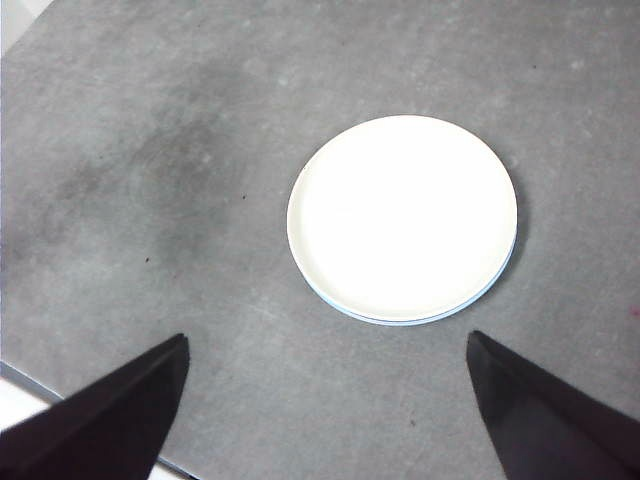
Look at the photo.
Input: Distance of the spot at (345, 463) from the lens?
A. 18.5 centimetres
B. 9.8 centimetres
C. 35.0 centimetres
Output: C
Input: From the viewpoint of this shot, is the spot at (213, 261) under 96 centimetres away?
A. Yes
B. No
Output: A
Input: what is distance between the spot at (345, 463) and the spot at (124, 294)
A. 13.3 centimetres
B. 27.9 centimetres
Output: B
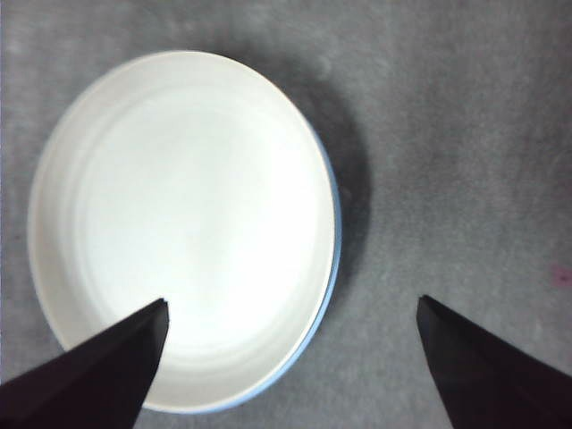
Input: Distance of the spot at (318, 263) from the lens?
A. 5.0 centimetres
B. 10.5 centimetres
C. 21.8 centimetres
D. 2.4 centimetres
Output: C
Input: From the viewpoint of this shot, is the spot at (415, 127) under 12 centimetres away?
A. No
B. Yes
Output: A
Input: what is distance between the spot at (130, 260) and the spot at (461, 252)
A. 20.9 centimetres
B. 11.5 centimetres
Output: A
